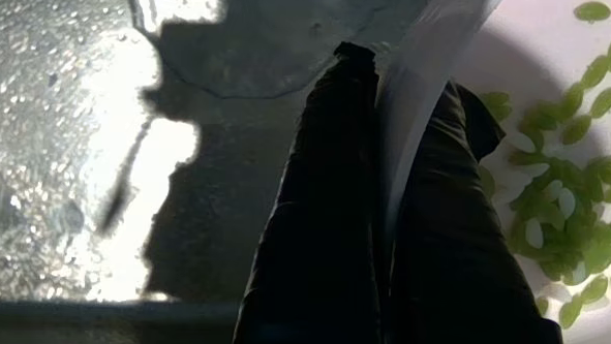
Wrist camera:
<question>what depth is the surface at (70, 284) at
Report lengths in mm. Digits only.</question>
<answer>403</answer>
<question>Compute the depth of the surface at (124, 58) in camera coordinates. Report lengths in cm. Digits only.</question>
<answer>38.9</answer>
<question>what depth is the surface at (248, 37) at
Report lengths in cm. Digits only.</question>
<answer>39.4</answer>
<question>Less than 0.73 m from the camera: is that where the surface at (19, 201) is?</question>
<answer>Yes.</answer>
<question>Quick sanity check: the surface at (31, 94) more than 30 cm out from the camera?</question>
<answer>Yes.</answer>
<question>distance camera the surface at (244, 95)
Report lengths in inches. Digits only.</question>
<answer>15.7</answer>
